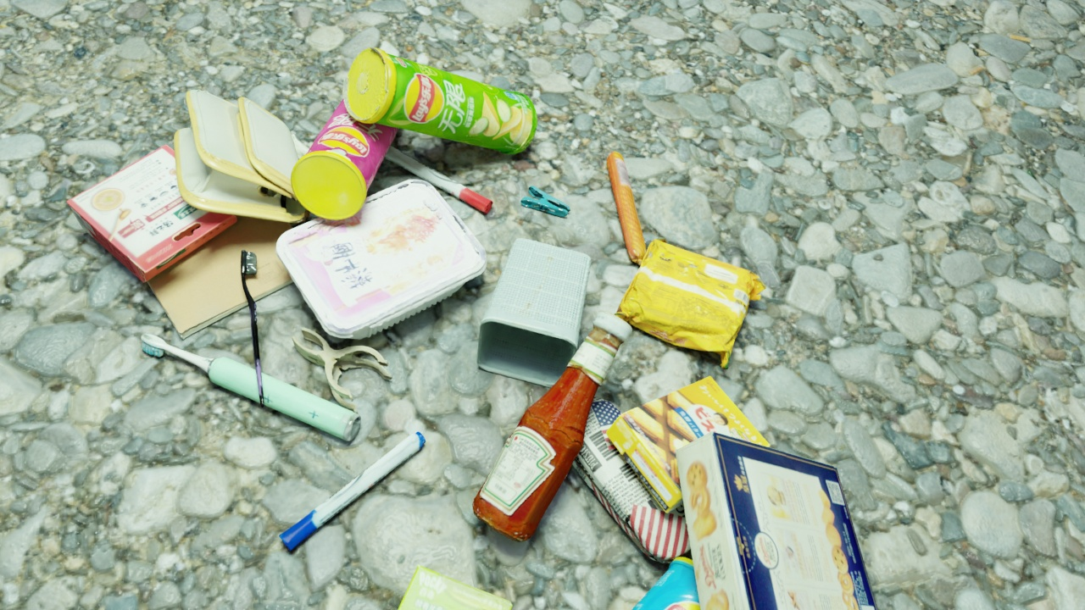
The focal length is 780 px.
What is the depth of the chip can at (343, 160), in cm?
81.0
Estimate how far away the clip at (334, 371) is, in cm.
72.2
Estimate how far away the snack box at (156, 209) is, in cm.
77.3
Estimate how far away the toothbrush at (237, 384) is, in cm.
71.2
